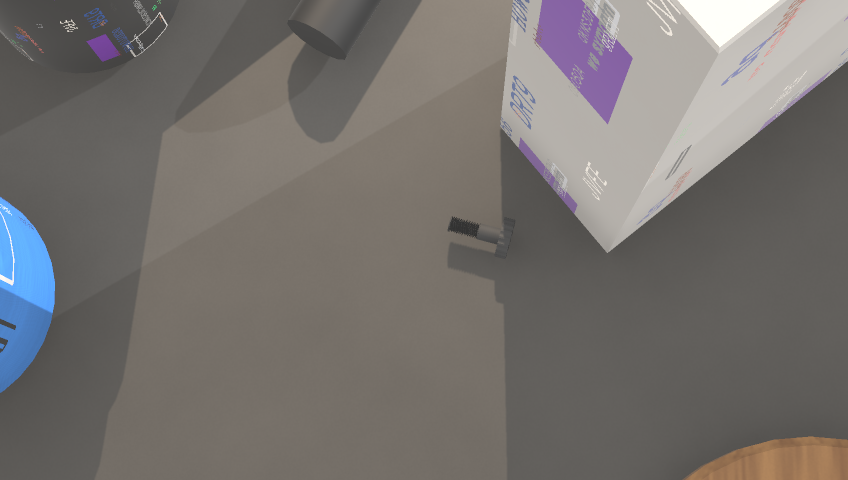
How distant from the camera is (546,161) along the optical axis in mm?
456

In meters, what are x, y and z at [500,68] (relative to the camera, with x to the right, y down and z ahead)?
(0.028, -0.063, 0.486)

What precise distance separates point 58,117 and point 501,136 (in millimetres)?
163

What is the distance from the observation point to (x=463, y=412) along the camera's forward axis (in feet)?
1.513

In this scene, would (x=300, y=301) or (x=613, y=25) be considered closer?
(x=613, y=25)

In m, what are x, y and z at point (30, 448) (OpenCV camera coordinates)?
(-0.138, 0.073, 0.462)

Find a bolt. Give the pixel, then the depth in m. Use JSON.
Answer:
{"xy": [486, 233], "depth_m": 0.464}

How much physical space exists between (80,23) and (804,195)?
259 mm

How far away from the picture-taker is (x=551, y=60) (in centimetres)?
37.1

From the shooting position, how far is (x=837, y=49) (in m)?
0.423

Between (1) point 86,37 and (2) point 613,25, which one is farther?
(1) point 86,37

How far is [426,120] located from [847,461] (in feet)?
0.616

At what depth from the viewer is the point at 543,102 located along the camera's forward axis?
16.06 inches

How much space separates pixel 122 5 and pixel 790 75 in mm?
219

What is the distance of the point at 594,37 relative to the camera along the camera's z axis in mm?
326

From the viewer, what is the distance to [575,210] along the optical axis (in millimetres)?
468

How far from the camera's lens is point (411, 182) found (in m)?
0.478
